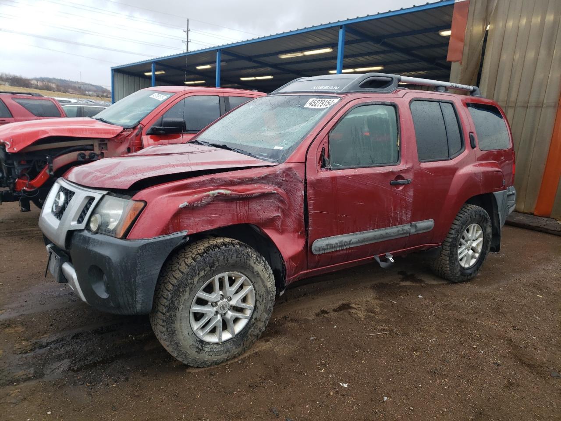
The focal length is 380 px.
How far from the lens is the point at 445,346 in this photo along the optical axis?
2.86 metres

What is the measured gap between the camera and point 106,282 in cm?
216

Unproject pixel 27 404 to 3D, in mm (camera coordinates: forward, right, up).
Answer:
(2104, -1384, -1060)

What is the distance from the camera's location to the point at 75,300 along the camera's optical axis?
131 inches

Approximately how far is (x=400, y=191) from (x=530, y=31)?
581cm

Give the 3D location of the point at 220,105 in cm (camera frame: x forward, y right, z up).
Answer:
(588, -91, 160)

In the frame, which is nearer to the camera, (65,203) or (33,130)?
(65,203)

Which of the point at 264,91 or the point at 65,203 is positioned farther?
the point at 264,91

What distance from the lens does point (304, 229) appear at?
278 centimetres

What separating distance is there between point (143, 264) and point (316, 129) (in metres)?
1.54

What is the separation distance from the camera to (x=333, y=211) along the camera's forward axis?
9.50 ft

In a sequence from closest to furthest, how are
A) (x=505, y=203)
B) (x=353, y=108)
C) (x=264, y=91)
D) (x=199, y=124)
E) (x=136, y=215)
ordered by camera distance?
(x=136, y=215) < (x=353, y=108) < (x=505, y=203) < (x=199, y=124) < (x=264, y=91)

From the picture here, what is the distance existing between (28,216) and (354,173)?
5.32 metres

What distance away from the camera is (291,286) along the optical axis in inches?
150

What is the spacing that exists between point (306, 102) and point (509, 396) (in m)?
2.52

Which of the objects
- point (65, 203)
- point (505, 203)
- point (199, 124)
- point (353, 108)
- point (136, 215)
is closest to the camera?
point (136, 215)

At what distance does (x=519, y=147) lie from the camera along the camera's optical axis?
715 cm

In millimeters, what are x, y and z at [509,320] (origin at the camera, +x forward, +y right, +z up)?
(3340, 1984, -957)

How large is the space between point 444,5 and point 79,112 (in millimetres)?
9688

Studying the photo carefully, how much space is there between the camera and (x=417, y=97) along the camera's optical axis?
3562mm

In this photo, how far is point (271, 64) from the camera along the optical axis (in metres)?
18.4

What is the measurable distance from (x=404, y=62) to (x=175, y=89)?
1332cm

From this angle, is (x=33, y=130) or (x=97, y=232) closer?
(x=97, y=232)
